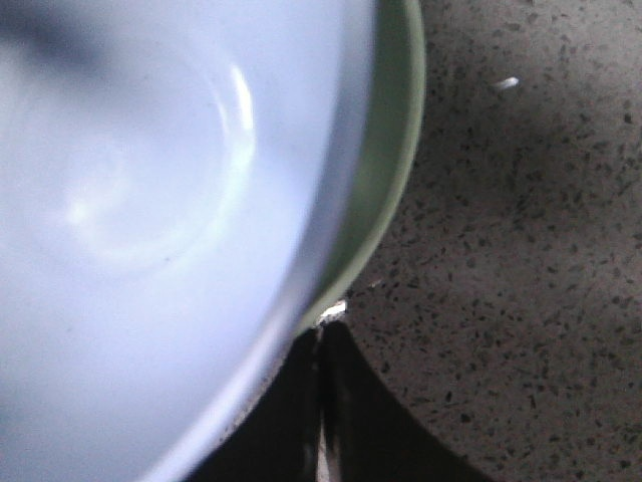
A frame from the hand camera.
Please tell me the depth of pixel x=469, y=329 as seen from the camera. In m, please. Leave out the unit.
0.147

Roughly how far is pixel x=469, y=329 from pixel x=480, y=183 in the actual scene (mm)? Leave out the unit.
44

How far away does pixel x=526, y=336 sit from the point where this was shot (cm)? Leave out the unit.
14.4

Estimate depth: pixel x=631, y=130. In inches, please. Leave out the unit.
5.5

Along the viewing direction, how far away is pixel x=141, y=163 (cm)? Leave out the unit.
15.6

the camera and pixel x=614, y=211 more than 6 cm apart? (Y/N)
Y

